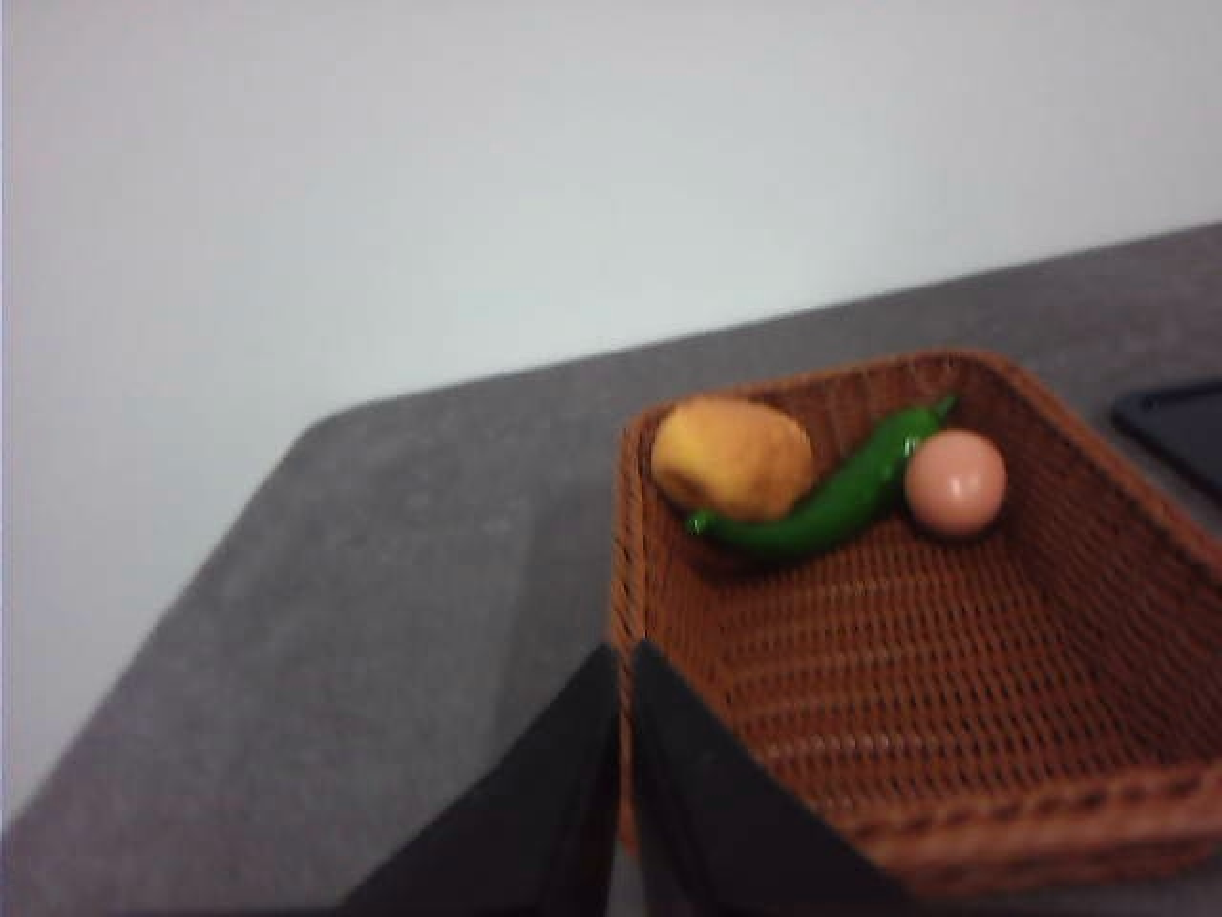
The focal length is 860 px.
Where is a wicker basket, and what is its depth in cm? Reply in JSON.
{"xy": [995, 707], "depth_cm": 30.6}
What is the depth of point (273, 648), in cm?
45.2
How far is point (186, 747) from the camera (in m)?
0.39
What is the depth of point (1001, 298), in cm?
68.6
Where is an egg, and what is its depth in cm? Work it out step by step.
Pixel: (957, 469)
Endpoints: (954, 430), (954, 537)
Size in the image = 537 - 430 = 107 px
True size ≈ 4.9 cm
Depth = focal length · true size / size in the image = 860 · 4.9 / 107 = 39.4 cm
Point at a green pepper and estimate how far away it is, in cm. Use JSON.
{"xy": [863, 488], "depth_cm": 40.7}
